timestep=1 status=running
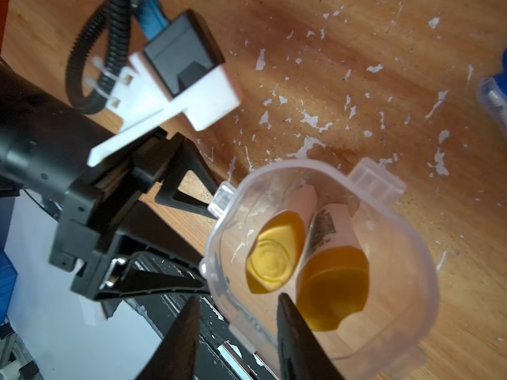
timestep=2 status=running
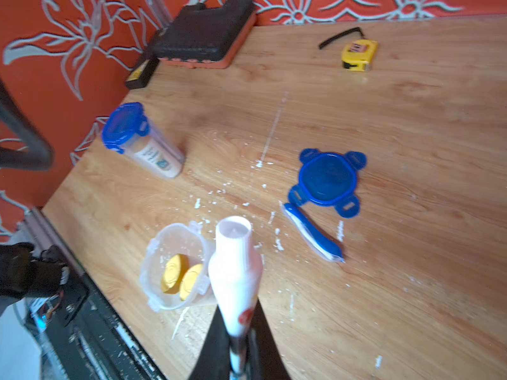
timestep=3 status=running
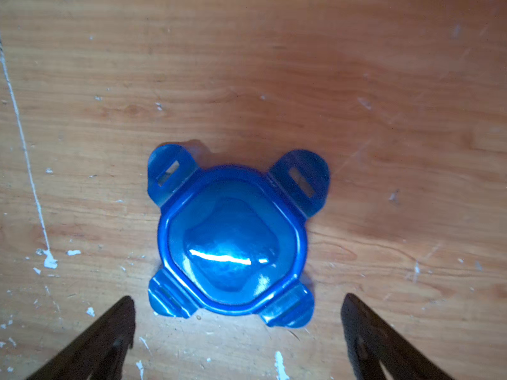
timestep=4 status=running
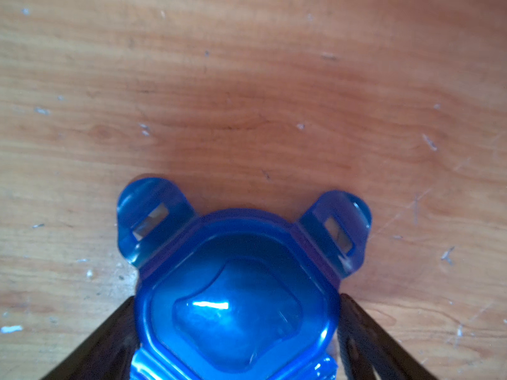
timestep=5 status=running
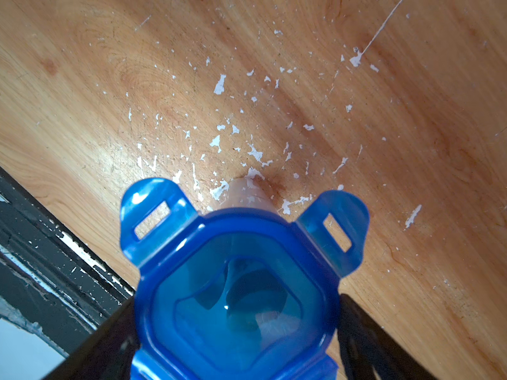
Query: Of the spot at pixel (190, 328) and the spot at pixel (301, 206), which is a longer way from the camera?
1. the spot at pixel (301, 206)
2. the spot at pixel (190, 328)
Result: 1. the spot at pixel (301, 206)
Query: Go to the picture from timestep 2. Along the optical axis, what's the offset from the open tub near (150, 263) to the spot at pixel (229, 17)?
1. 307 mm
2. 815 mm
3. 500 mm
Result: 1. 307 mm
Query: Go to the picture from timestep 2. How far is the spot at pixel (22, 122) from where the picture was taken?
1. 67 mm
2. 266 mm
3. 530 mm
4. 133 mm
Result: 4. 133 mm
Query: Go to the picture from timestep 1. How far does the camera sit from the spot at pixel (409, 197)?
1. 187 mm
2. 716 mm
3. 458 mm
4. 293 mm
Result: 1. 187 mm
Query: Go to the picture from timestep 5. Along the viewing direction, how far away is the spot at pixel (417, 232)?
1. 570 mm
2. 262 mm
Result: 2. 262 mm
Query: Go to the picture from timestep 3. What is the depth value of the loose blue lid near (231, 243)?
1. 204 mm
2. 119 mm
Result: 2. 119 mm
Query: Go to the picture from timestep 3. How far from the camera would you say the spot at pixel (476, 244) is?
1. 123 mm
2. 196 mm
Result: 1. 123 mm
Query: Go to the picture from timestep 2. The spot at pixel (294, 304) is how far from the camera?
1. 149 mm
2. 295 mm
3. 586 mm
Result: 2. 295 mm
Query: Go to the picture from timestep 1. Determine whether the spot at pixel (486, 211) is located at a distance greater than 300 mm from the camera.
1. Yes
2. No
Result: 2. No
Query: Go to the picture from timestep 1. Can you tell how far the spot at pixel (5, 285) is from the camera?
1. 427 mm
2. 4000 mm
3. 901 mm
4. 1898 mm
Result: 1. 427 mm
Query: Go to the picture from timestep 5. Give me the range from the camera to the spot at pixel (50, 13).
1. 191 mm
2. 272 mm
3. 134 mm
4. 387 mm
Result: 1. 191 mm
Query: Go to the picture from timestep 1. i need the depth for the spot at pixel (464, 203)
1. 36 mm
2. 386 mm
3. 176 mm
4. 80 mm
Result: 3. 176 mm
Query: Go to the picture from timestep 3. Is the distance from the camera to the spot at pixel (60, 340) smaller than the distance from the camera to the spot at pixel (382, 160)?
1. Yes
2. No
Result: 2. No
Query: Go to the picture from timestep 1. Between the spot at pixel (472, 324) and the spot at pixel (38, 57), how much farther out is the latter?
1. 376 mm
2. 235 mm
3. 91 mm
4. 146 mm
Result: 4. 146 mm
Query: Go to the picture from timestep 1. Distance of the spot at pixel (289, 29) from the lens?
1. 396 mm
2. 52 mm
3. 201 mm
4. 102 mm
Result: 3. 201 mm
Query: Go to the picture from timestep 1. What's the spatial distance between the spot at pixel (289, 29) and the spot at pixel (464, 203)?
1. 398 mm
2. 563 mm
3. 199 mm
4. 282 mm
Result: 3. 199 mm
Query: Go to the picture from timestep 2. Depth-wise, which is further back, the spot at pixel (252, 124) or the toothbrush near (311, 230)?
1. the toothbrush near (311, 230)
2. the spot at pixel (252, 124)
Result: 2. the spot at pixel (252, 124)
